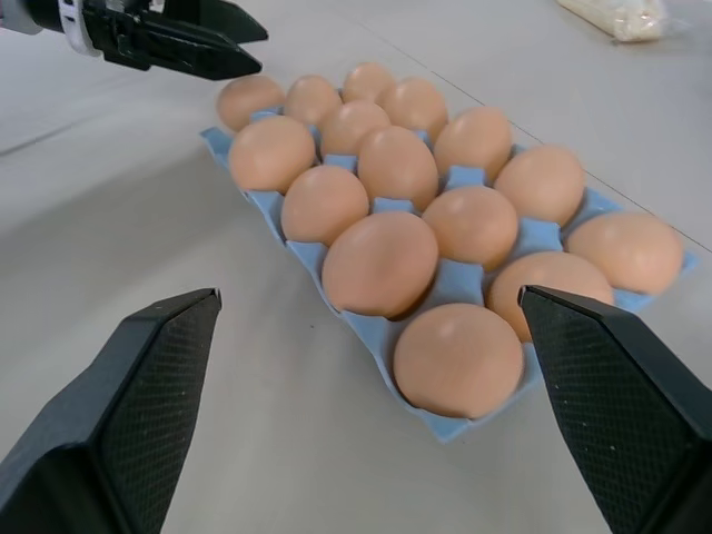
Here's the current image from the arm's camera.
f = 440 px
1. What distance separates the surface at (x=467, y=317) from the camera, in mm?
150mm
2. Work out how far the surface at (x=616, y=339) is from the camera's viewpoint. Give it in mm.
70mm
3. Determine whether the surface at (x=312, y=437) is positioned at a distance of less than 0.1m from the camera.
no
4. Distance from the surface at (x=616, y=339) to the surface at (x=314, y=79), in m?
0.261m
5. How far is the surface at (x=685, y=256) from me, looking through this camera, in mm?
189mm
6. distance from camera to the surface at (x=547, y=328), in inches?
3.6in
